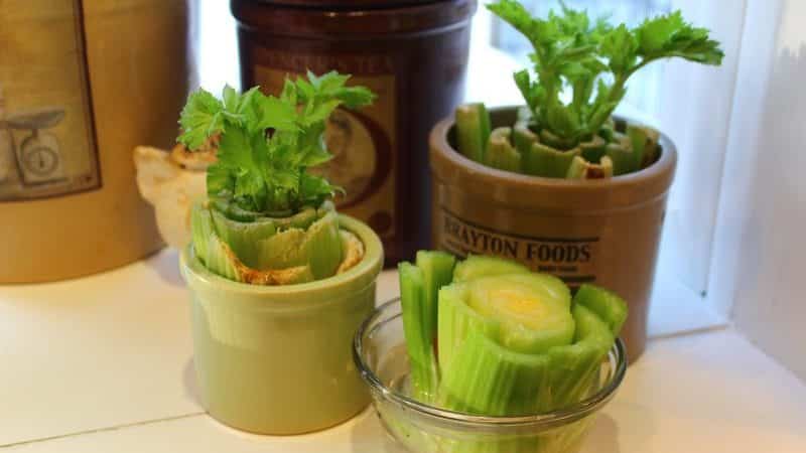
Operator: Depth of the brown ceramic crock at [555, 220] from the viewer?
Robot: 687 millimeters
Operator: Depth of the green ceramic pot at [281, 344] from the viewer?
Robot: 660 millimeters
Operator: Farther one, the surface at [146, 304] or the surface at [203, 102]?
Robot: the surface at [146, 304]
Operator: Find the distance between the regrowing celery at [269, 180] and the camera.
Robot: 646 millimeters
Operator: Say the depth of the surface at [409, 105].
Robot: 778 millimeters
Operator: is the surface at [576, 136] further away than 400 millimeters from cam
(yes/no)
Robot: yes
